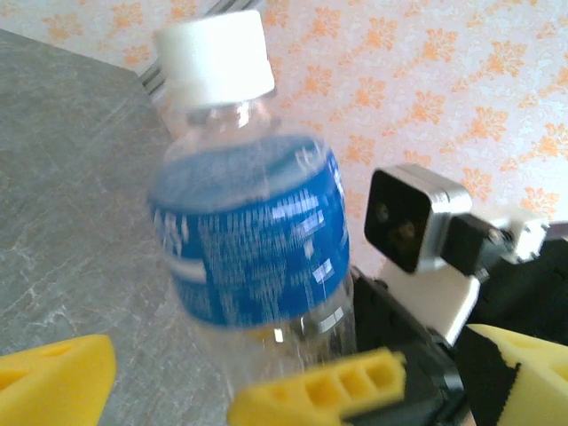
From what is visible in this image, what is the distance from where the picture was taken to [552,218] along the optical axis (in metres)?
0.501

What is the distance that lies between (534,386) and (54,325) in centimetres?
37.3

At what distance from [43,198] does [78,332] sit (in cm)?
15.2

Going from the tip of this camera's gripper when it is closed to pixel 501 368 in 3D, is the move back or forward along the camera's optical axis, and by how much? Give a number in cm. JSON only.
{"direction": "back", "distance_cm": 2.0}

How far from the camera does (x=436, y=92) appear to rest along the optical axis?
53.7cm

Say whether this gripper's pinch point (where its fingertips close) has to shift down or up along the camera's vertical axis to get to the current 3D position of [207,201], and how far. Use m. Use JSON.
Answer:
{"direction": "up", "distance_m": 0.038}

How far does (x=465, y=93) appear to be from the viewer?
1.715 ft

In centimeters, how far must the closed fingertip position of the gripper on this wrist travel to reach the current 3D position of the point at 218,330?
2.8

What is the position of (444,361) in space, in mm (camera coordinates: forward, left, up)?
(135, -64, -58)

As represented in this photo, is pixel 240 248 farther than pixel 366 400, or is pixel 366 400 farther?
pixel 366 400

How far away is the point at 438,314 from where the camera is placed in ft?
0.534

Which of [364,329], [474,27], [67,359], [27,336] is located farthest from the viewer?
[474,27]

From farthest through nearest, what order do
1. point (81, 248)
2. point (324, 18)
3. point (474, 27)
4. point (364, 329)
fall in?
1. point (324, 18)
2. point (474, 27)
3. point (81, 248)
4. point (364, 329)

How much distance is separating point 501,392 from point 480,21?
589 mm

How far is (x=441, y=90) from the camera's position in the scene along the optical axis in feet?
1.751

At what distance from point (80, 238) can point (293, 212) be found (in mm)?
377

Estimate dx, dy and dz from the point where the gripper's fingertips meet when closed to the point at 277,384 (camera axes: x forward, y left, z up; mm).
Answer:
(25, 2, -24)

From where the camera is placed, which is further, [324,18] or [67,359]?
[324,18]

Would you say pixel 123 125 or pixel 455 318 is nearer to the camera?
pixel 455 318

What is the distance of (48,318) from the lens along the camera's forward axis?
323 millimetres

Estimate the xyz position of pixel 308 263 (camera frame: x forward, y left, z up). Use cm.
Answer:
(10.2, -0.8, -1.4)

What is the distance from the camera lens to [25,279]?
1.058 feet

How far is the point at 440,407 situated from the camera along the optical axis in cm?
12.8

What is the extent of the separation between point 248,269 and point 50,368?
5.0cm

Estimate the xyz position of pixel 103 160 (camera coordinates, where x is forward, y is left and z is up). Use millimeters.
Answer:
(483, 245, 75)

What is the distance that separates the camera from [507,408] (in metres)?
0.072

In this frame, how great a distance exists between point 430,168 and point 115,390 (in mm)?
518
